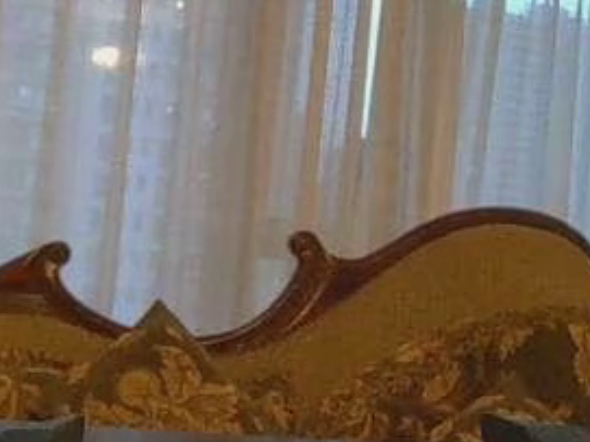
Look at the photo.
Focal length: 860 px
**Question:** Seen from the camera, which is farther off, point [199, 379] or point [388, 179]?
**Answer:** point [388, 179]

**Question:** Please report the distance between the lens and point [188, 138].
**Answer:** 2.47 m

**Question:** depth of point [477, 183]
**Answer:** 2.71 m

